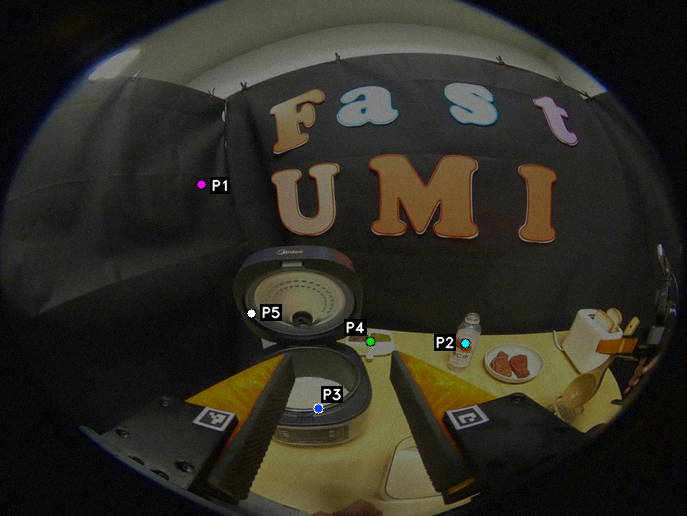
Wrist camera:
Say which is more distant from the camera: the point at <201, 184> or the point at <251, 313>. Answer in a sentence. Of the pair the point at <201, 184> and the point at <251, 313>, the one farther out is the point at <201, 184>.
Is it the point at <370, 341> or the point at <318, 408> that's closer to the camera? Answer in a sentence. Between the point at <370, 341> and the point at <318, 408>, the one more in the foreground is the point at <318, 408>.
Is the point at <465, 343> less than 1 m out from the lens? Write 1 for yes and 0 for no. 1
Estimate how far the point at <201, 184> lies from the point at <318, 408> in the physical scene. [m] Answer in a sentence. The distance separating the point at <318, 408> and the point at <201, 184> is roughly 1.050 m.
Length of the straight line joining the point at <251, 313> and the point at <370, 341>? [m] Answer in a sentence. The vector from the point at <251, 313> to the point at <370, 341> has a length of 0.472 m.
